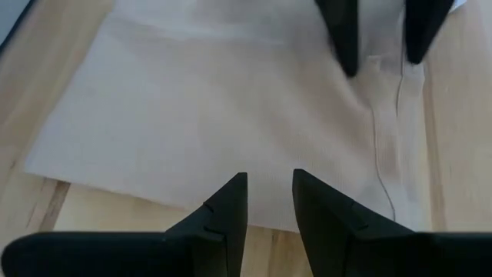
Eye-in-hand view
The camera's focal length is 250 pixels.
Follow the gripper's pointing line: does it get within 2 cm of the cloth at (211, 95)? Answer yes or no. No
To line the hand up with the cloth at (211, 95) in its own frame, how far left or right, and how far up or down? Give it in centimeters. 3.6 cm left; 2.6 cm up.
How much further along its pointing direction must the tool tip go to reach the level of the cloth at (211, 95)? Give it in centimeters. 7.5 cm forward.
